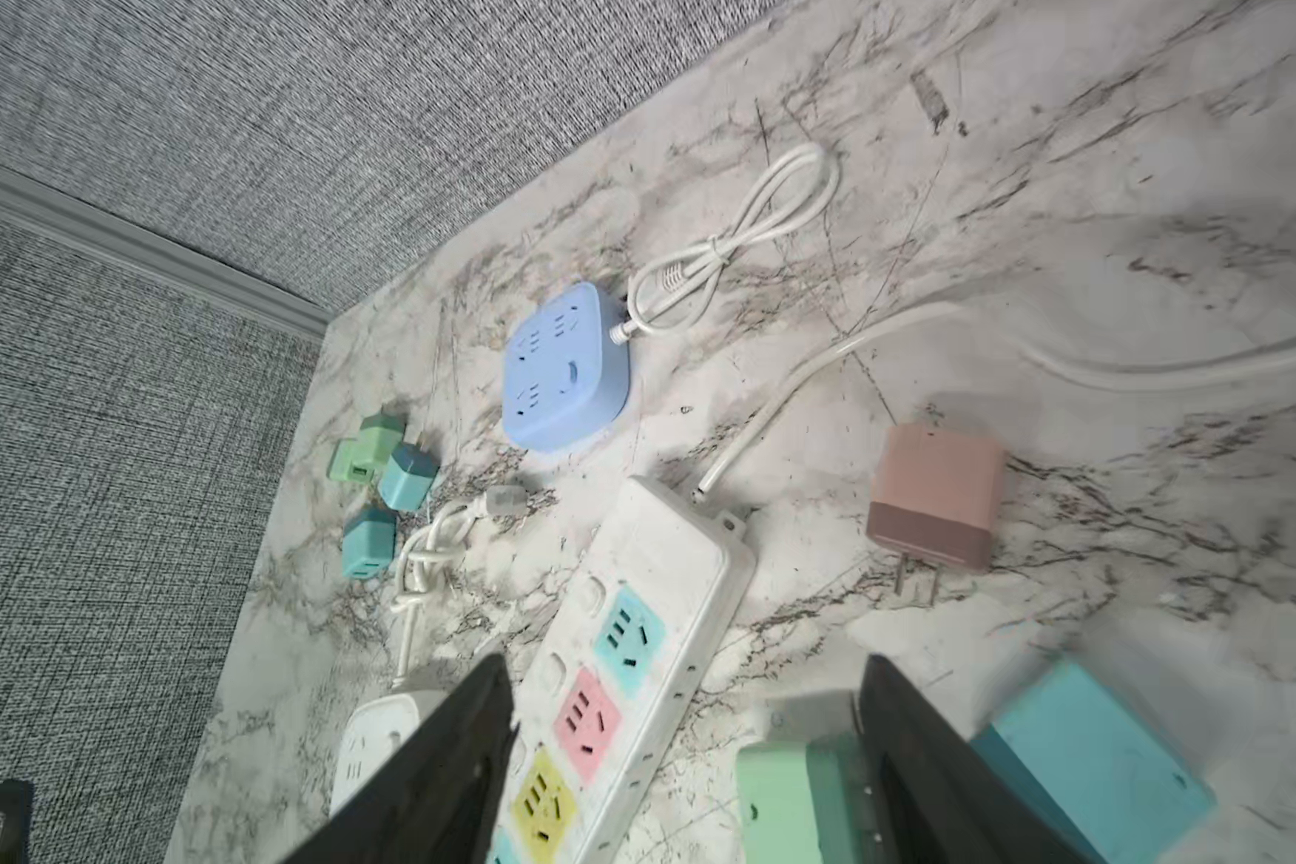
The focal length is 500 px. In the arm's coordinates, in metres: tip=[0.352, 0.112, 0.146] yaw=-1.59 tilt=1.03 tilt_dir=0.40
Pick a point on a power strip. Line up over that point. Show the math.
Power strip: pixel (609, 686)
Spot straight below the gripper: (886, 675)
Error right in the image ≈ -0.118 m
Error up in the image ≈ -0.007 m
Image right, in the arm's axes = (cos(yaw), sin(yaw)) = (cos(-1.59), sin(-1.59)) = (-0.019, -1.000)
Image up, in the arm's axes = (-sin(yaw), cos(yaw)) = (1.000, -0.019)
Move = error right × image right + error up × image up = -0.118 × (-0.019, -1.000) + (-0.007) × (1.000, -0.019) = (-0.005, 0.118) m
Goal = tip + move = (0.352, 0.112) + (-0.005, 0.118) = (0.347, 0.230) m
Length of the move = √((-0.005)² + 0.118²) = 0.118 m
Lined up before the move (within 0.02 m)? 0.118 ≥ 0.02, so no
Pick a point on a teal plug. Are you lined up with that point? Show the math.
Teal plug: pixel (411, 470)
Spot straight below the gripper: (886, 675)
Error right in the image ≈ -0.366 m
Error up in the image ≈ 0.136 m
Image right, in the arm's axes = (cos(yaw), sin(yaw)) = (cos(-1.59), sin(-1.59)) = (-0.019, -1.000)
Image up, in the arm's axes = (-sin(yaw), cos(yaw)) = (1.000, -0.019)
Move = error right × image right + error up × image up = -0.366 × (-0.019, -1.000) + 0.136 × (1.000, -0.019) = (0.143, 0.363) m
Goal = tip + move = (0.352, 0.112) + (0.143, 0.363) = (0.495, 0.475) m
Length of the move = √(0.143² + 0.363²) = 0.390 m
Lined up (within 0.02 m)? 0.390 ≥ 0.02, so no
